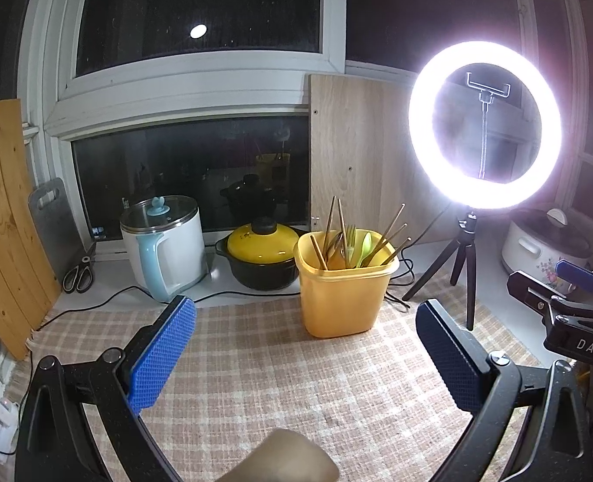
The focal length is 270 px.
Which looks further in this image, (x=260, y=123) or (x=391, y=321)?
(x=260, y=123)

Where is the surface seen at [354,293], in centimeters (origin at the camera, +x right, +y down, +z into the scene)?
(7.9, 7.3, 35.6)

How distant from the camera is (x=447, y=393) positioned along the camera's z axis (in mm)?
291

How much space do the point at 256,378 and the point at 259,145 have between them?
0.50 meters

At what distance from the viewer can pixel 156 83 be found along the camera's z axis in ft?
1.38

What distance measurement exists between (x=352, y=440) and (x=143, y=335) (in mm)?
297

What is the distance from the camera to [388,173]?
0.58 metres

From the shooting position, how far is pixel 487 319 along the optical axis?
0.40m

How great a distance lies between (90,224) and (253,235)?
1.647ft

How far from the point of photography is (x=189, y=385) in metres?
0.31

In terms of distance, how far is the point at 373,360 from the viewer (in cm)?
36.5

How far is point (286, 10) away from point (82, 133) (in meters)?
0.55

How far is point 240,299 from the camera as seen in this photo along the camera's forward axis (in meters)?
0.49

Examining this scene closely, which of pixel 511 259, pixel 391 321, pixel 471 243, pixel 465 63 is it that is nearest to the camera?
pixel 465 63

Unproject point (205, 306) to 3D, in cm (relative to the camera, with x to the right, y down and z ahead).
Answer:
(-16.8, 12.3, 46.3)

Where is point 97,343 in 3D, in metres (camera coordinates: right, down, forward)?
(-0.347, 0.186, 0.343)

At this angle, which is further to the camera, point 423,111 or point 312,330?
point 312,330

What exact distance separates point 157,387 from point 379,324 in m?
0.42

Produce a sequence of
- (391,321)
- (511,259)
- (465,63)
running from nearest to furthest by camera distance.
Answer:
(465,63) < (391,321) < (511,259)

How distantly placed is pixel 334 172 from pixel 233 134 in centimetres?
25.1

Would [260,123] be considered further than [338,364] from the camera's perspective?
Yes

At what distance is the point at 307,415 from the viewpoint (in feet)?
0.94

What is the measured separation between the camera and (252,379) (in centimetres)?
33.5
